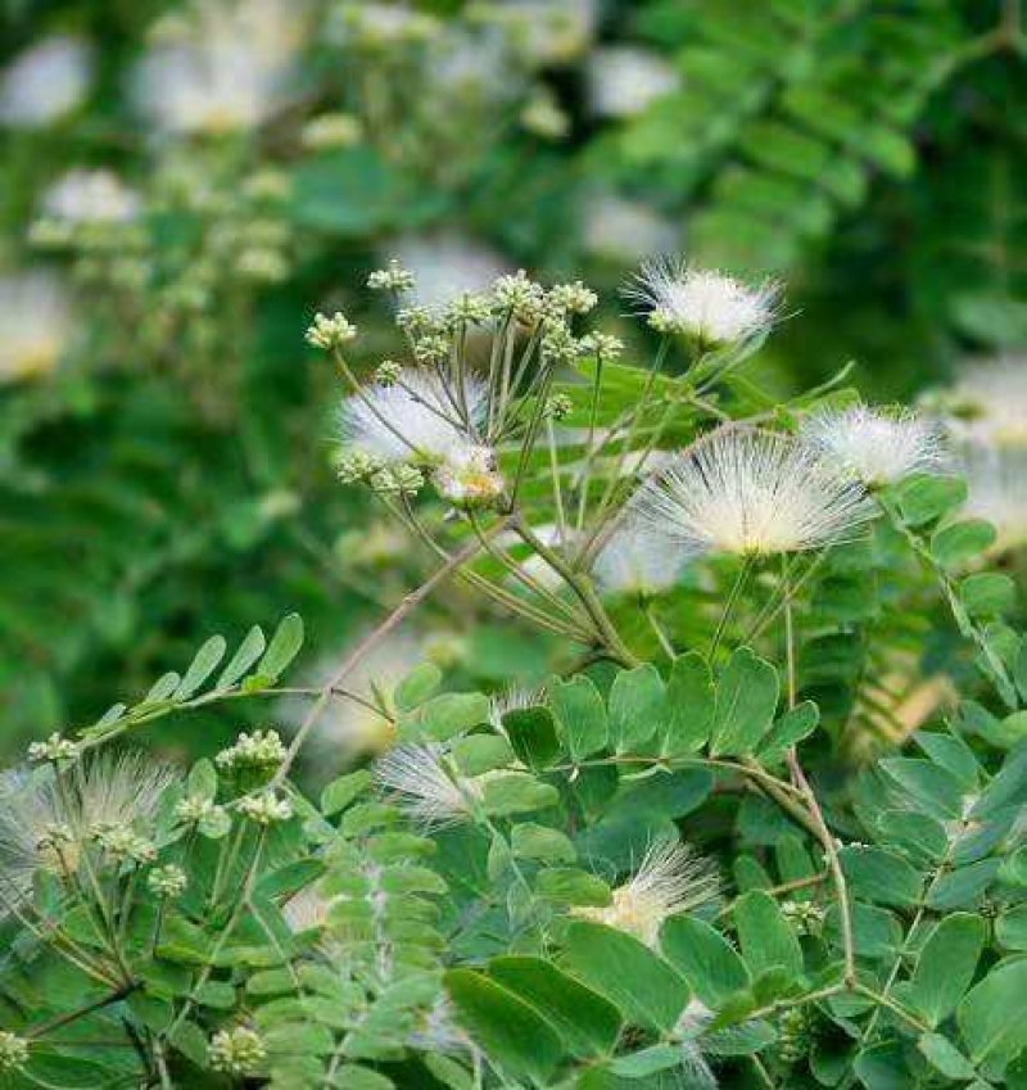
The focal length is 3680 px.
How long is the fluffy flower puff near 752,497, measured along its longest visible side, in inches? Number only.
2.1
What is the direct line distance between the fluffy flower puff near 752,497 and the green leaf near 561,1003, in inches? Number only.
6.4
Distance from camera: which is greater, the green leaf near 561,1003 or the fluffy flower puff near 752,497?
fluffy flower puff
